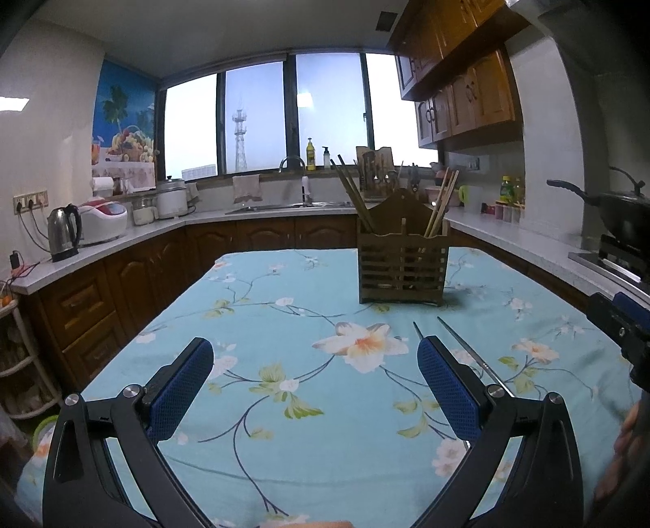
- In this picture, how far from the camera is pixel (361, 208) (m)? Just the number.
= 0.366
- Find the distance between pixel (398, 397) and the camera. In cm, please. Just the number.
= 20.6
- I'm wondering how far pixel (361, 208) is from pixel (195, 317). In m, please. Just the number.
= 0.311
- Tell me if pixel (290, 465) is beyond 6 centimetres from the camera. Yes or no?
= Yes.
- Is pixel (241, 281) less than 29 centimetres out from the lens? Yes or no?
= No.
